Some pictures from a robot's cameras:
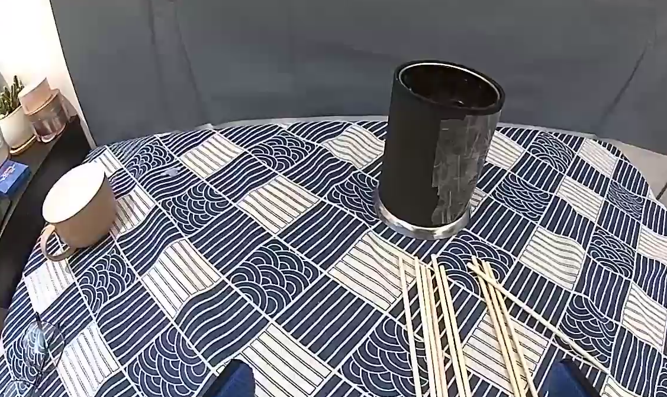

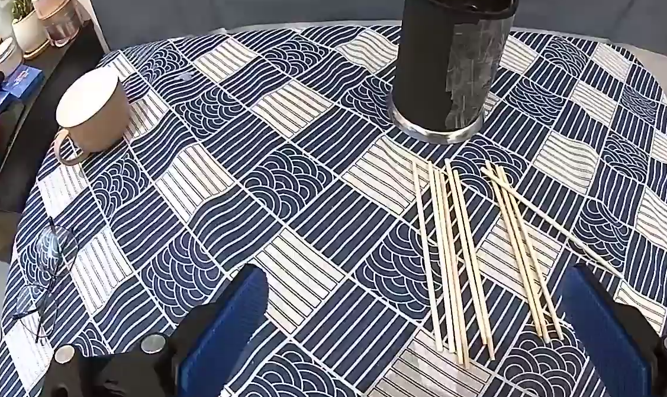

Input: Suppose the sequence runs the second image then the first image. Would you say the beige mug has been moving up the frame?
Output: no
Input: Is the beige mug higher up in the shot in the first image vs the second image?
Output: no
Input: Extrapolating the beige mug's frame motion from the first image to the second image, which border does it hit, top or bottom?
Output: top
